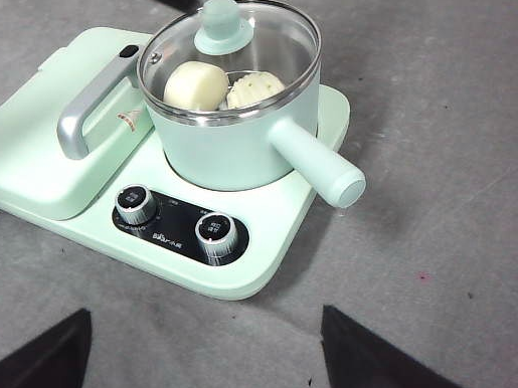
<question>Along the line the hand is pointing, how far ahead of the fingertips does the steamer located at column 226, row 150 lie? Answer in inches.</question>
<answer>10.2</answer>
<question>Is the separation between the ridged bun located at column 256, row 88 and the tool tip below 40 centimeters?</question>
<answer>yes</answer>
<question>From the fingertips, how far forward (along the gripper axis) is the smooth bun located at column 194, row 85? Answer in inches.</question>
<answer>12.4</answer>
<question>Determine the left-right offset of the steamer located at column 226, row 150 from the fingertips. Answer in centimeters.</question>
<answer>1.8 to the right</answer>
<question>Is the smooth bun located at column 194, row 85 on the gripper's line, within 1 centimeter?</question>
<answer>no</answer>
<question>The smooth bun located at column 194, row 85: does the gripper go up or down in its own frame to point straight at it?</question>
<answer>up</answer>
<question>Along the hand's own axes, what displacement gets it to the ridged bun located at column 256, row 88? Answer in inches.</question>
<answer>1.8 to the right / 1.2 up / 11.7 forward</answer>
